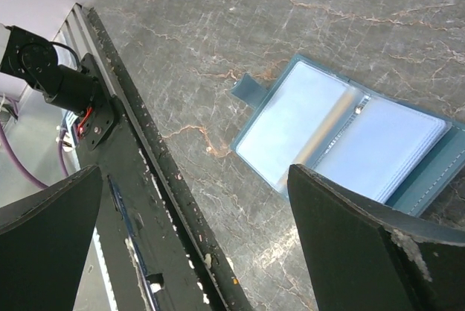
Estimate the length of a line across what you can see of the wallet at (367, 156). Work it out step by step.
Actual size ≈ 15.1 cm
Endpoints: (255, 110), (442, 188)
Size in the image = √((442 - 255)² + (188 - 110)²) = 203 px
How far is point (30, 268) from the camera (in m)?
0.086
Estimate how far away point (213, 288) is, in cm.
28.4
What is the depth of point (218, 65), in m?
0.350
